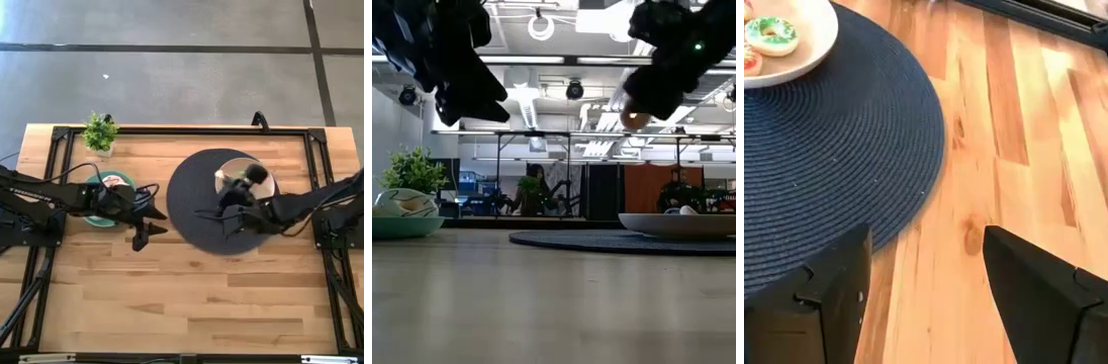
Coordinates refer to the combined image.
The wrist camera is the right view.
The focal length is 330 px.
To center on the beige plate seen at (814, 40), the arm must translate left.
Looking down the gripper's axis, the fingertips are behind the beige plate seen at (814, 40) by 10.9 in.
